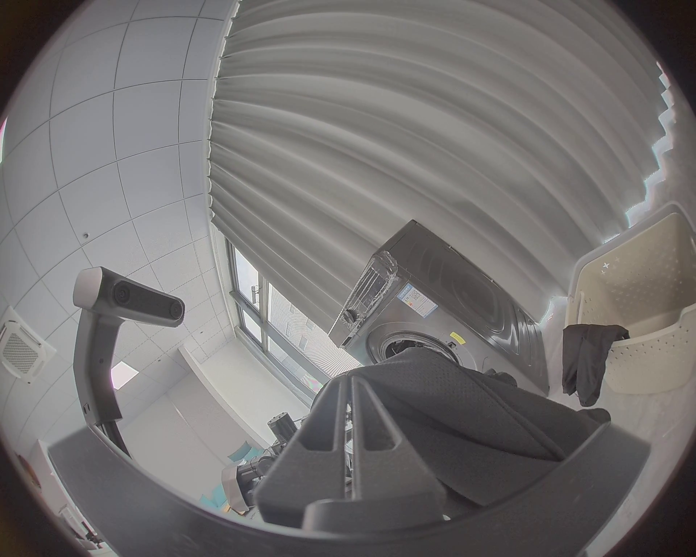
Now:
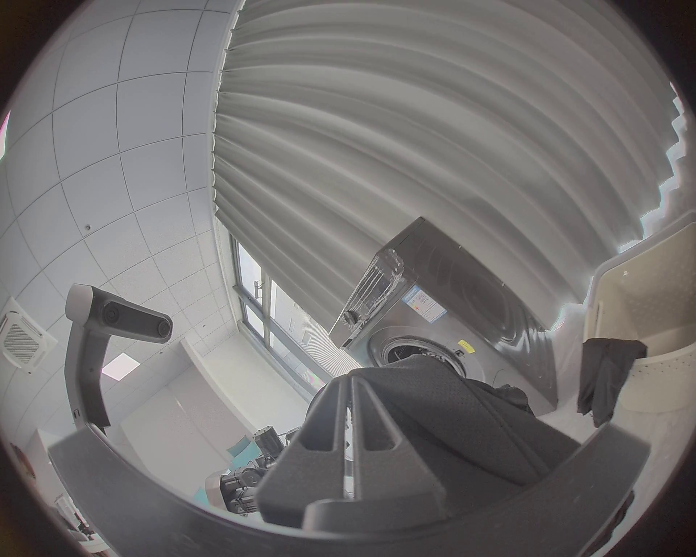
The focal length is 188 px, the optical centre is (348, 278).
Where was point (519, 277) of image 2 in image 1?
[507, 274]
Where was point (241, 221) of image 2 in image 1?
[238, 227]
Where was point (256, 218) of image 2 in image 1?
[253, 223]
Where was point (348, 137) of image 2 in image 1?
[342, 145]
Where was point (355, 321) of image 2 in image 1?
[354, 319]
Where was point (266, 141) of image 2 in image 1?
[263, 148]
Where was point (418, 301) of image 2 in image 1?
[411, 297]
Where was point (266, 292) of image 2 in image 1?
[263, 297]
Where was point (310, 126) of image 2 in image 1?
[306, 134]
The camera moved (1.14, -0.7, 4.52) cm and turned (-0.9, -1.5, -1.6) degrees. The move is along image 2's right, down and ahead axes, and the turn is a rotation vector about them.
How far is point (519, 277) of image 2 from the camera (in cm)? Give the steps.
Match in image 1: (507, 274)
Lens distortion: too large to triangulate
Depth ≈ 63.0 cm
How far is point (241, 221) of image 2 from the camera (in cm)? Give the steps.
Match in image 1: (238, 227)
Lens distortion: too large to triangulate
Depth ≈ 163.4 cm
